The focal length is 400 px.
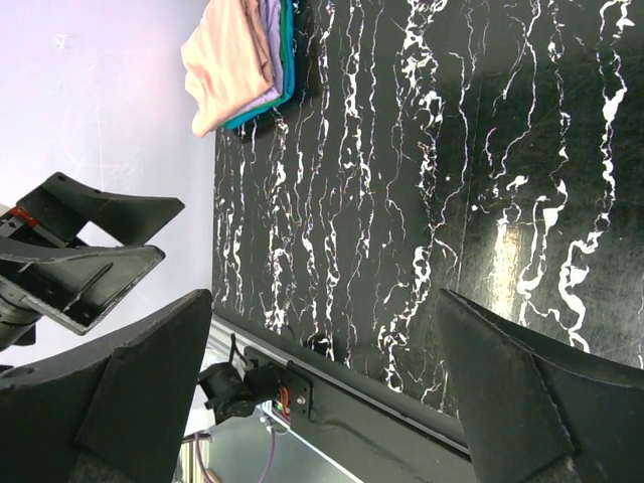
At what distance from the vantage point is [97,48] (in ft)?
2.36

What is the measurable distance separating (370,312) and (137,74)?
64.9 cm

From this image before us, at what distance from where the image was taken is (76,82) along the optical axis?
27.73 inches

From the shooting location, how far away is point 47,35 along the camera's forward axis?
0.67m

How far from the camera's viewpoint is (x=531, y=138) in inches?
15.70

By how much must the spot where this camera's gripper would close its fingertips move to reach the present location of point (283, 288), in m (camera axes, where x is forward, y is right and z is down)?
(0.559, -0.075, 0.057)

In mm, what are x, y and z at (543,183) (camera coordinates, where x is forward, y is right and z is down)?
(393, 219, -63)

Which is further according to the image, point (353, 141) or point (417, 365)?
point (353, 141)

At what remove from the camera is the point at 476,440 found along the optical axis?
0.11 m

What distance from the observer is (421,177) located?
1.623 ft

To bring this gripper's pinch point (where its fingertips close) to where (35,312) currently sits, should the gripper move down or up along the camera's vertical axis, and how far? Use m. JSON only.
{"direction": "down", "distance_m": 0.038}

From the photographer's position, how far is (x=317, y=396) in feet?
2.14

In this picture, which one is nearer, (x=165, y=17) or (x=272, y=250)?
(x=272, y=250)

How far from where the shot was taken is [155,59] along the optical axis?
78.9 cm

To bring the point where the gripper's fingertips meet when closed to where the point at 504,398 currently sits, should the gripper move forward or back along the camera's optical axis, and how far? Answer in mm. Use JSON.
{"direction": "back", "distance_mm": 56}

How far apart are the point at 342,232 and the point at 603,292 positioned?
1.100ft

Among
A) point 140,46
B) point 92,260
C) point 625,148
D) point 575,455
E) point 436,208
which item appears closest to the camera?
point 575,455

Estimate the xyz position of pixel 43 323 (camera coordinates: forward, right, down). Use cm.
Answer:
(74.7, -54.1, 14.9)

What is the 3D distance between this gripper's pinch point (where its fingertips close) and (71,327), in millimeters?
238

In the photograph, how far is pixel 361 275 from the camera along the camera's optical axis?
573 millimetres

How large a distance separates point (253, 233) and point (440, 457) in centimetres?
49.0

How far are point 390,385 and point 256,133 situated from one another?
504 millimetres

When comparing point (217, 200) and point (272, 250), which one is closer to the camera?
point (272, 250)

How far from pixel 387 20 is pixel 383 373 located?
1.571ft

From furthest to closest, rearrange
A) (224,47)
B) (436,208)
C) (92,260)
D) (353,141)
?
(224,47) > (353,141) > (436,208) > (92,260)

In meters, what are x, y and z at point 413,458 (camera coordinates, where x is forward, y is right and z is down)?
(0.521, 0.116, 0.283)

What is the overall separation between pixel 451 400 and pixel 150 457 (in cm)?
44.9
